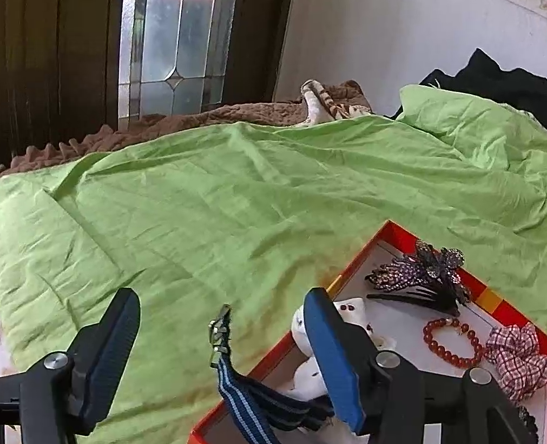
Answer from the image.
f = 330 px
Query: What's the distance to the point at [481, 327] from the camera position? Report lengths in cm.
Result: 26.5
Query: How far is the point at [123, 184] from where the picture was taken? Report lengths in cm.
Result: 30.9
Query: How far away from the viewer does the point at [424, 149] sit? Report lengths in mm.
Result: 546
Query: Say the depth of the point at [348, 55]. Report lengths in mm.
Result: 994
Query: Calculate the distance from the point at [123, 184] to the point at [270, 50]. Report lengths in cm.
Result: 92.9
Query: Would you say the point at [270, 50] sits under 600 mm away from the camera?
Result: No
